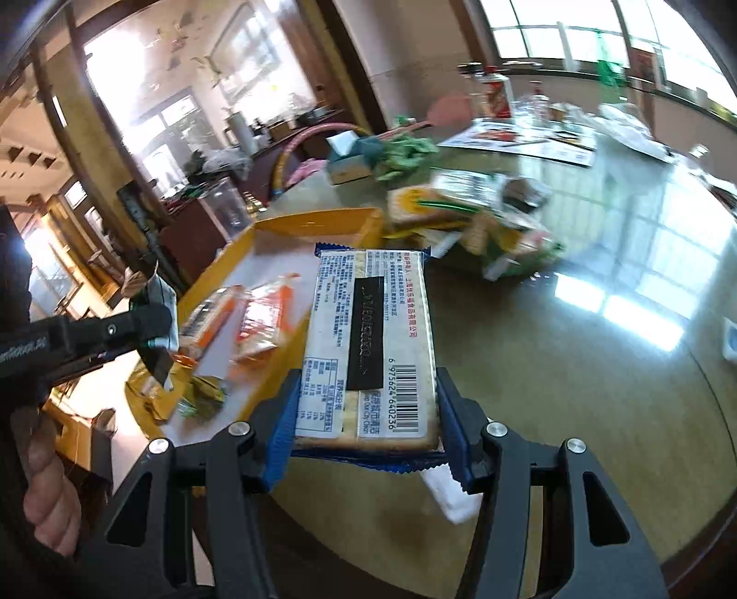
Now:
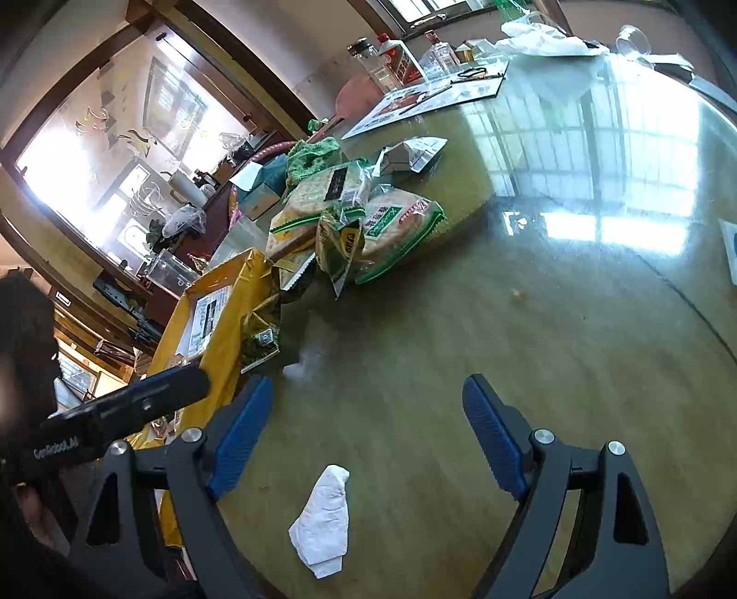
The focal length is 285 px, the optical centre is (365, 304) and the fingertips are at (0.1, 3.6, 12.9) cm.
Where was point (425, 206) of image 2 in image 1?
[550, 236]
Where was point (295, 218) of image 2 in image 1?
[433, 199]
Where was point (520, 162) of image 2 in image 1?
[582, 227]
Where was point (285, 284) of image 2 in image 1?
[431, 251]
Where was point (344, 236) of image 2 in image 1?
[507, 233]
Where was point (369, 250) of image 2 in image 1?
[516, 252]
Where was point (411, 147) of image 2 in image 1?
[528, 183]
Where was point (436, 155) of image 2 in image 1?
[544, 197]
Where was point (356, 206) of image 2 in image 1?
[506, 214]
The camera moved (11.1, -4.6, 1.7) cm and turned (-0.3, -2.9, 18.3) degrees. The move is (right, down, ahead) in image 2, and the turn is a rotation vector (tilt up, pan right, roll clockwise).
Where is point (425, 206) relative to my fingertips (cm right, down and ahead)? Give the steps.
Same point in image 1: (550, 236)
Lens distortion: too large to triangulate
Depth by eye ~ 19.1 cm
Right of the camera ~ 4.3 cm
Down from the camera ~ -7.0 cm
Offset = (right, down, depth) - fingertips = (4.3, -7.0, 19.1) - (0.1, 3.6, 12.9) = (4.2, -10.6, 6.2) cm
Would closing now pinch that exact spot? no
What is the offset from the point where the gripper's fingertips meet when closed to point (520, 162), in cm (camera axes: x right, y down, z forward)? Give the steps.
Same point in image 1: (582, 227)
Lens distortion: too large to triangulate
Depth by eye ~ 19.7 cm
Right of the camera ~ 13.4 cm
Down from the camera ~ -12.2 cm
Offset = (right, down, depth) - fingertips = (13.4, -12.2, 19.7) - (0.1, 3.6, 12.9) = (13.3, -15.8, 6.8) cm
Would closing now pinch that exact spot? no
